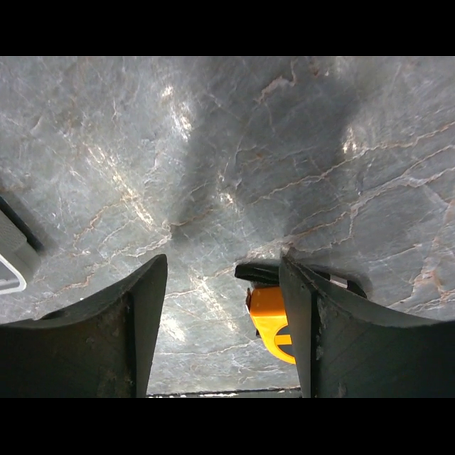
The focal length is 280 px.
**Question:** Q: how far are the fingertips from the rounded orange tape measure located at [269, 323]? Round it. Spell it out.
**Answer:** four centimetres

